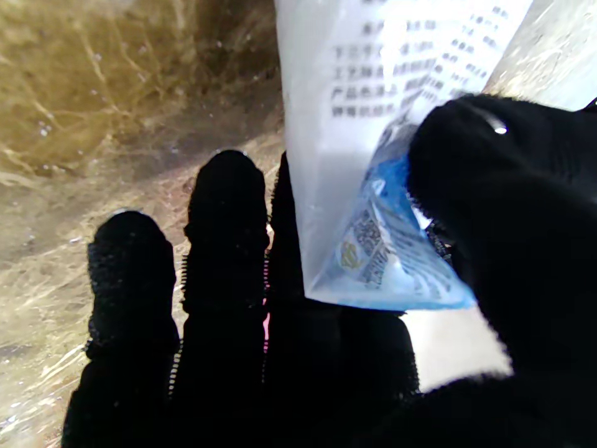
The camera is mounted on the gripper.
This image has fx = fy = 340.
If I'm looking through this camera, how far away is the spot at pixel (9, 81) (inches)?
2.6 in from the camera.
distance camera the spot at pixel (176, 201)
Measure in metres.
It's roughly 0.128 m from the lens.
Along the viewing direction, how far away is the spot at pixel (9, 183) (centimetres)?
Depth: 8.2 cm.
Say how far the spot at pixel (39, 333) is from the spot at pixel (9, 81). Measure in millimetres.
About 122 mm apart.
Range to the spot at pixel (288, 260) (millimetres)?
I'd say 102 mm.
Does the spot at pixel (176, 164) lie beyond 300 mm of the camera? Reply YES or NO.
NO
